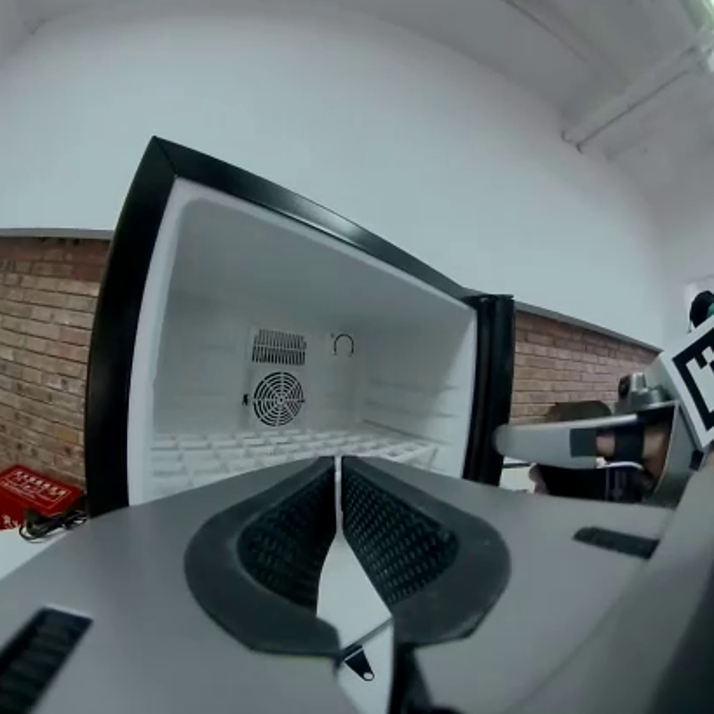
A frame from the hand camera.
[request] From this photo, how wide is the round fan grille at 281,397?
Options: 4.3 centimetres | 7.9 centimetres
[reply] 7.9 centimetres
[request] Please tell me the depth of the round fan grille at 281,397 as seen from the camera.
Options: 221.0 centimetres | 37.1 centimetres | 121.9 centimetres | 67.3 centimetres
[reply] 37.1 centimetres
